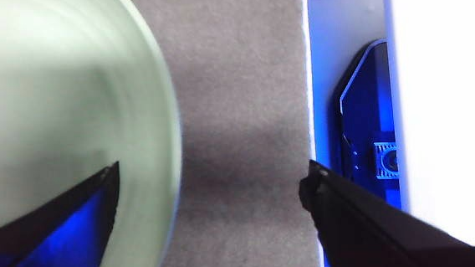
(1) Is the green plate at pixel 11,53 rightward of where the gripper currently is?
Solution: No.
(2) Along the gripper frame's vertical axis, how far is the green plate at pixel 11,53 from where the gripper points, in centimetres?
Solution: Up: 2.3 cm.
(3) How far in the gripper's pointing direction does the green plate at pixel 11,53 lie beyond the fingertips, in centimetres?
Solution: 8.1 cm.
